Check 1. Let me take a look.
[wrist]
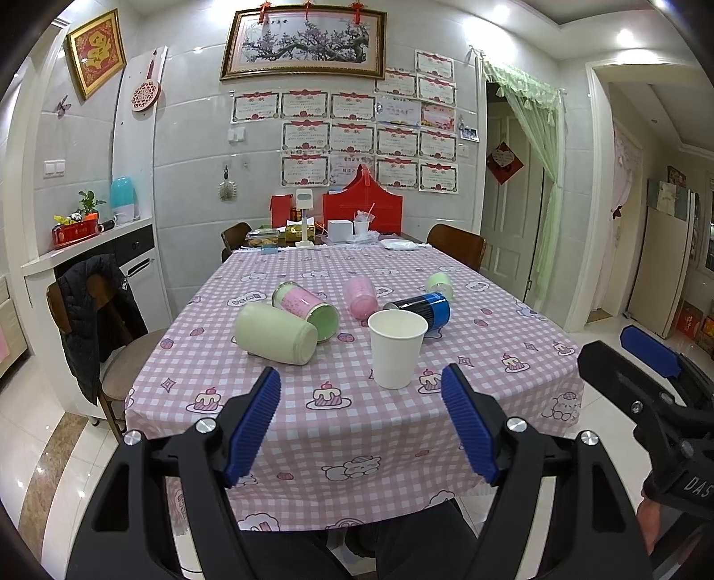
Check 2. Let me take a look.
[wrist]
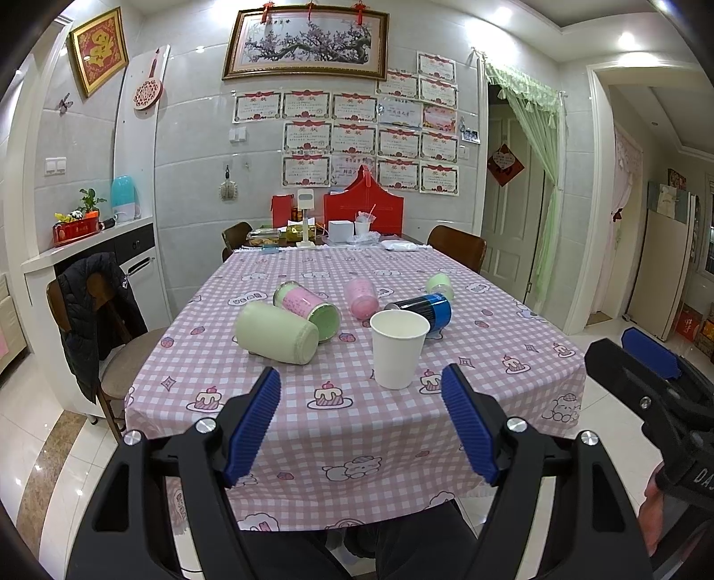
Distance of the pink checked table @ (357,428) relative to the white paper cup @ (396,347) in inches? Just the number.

4.1

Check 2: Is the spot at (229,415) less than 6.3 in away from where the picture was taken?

yes

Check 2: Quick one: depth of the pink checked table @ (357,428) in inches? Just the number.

11.3

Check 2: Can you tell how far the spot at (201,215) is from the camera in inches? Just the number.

54.3

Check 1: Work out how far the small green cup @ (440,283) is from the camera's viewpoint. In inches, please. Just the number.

23.4

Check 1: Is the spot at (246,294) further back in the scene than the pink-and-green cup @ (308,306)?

yes

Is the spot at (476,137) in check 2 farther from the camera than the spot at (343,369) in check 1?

yes

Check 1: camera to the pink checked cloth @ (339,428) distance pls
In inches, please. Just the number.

11.2

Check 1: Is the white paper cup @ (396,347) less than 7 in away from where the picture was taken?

no

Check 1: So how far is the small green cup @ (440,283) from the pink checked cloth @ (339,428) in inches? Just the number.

16.1

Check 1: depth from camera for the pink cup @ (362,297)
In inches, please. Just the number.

20.0

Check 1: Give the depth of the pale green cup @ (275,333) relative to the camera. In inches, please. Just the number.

14.0

